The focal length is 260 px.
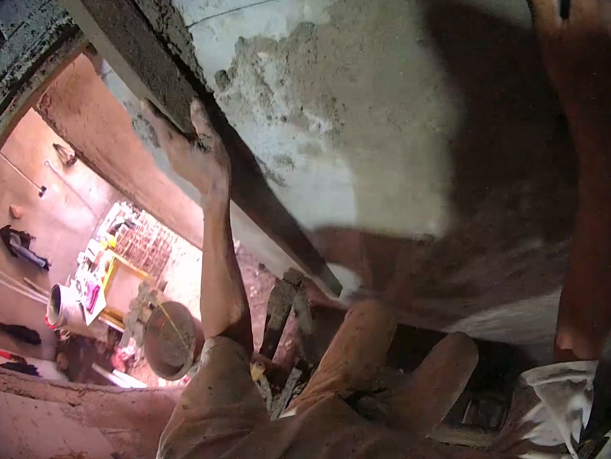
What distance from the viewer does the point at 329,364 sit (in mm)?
558

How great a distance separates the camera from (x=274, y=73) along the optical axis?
9.77 inches

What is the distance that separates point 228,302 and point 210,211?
130 mm

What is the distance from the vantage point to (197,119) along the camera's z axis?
28.9 centimetres

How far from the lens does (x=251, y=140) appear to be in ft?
1.176

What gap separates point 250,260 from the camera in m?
2.495

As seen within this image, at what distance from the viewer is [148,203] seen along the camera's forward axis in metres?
1.501

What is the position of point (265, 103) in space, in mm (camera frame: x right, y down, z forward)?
(-51, -158, 292)

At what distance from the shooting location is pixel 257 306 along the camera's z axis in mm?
2423

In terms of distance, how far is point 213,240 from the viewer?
0.336 metres

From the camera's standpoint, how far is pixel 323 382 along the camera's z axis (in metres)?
0.522

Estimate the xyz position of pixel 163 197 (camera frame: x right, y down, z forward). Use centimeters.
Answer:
(-98.6, -22.2, 157.2)

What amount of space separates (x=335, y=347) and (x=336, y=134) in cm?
50.4

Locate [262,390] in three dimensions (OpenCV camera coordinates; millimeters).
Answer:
(-148, 529, 717)
